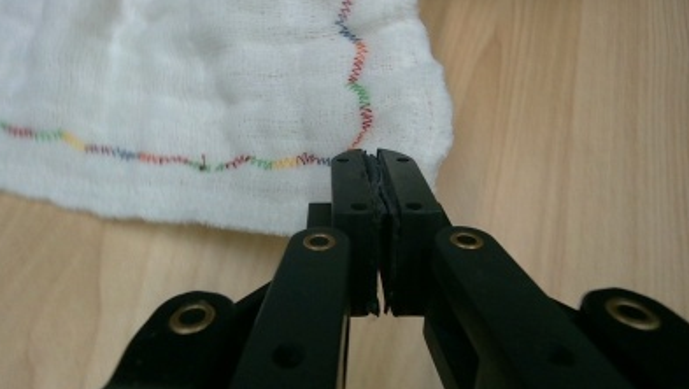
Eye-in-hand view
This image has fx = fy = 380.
Between the coloured stitching at (148, 155) and point (537, 198), the distance is 6.3 inches.
The distance between the lens and the hem at (363, 121) is 5.7 inches.
Between point (437, 353) and point (148, 111), the one closer to the camera is point (437, 353).
The real-world distance between the hem at (363, 121) and point (148, 111) is approximately 3.8 inches.
The coloured stitching at (148, 155) appears at a camera distance of 6.3 inches.
Between point (586, 330) and point (437, 353), the distance is 1.1 inches.
As the crow flies, point (653, 149) to point (467, 49) is 3.6 inches.
From the viewpoint of this photo, point (467, 49) is 7.2 inches away.
